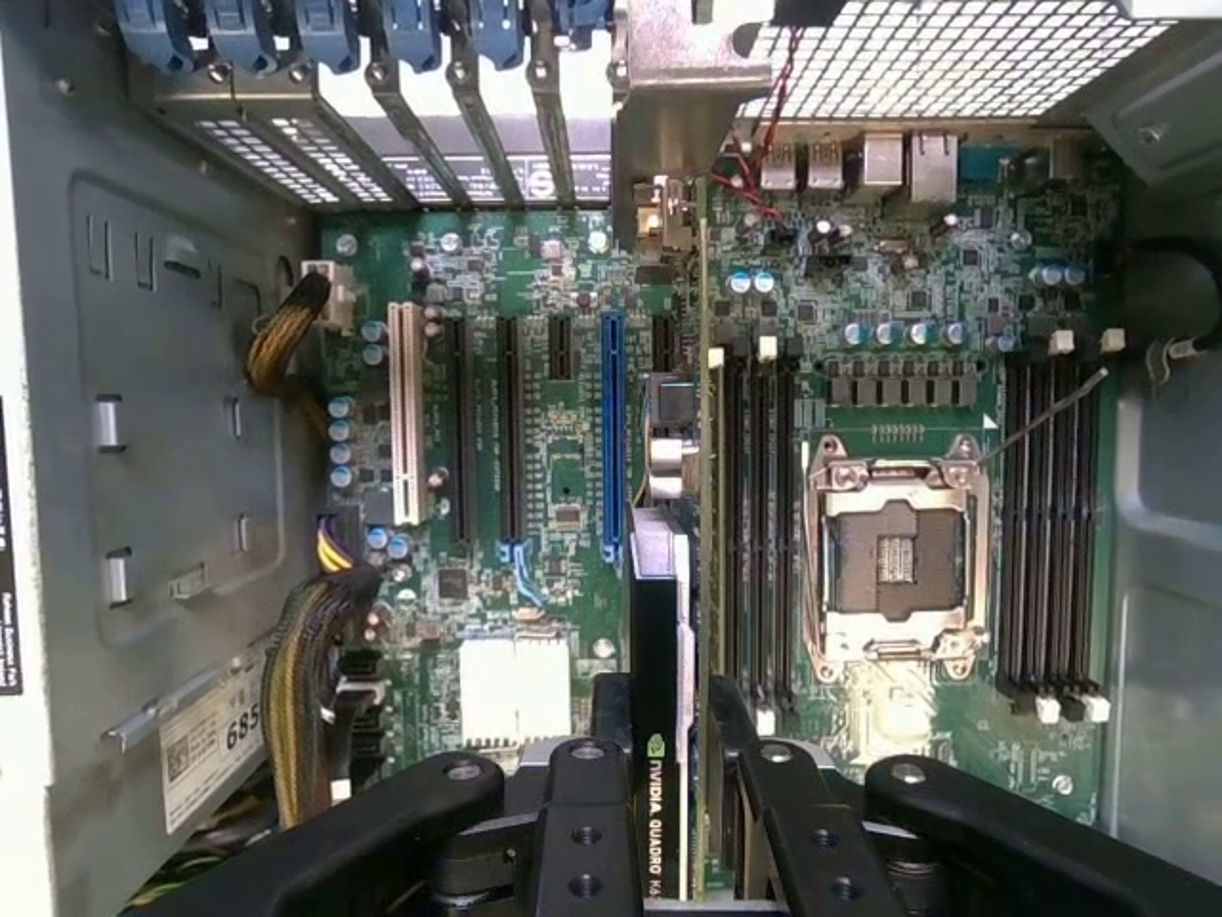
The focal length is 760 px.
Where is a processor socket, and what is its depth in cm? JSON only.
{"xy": [892, 526], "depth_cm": 30.7}
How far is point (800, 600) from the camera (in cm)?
31.0
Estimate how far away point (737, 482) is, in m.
0.30
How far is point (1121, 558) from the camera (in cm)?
30.6
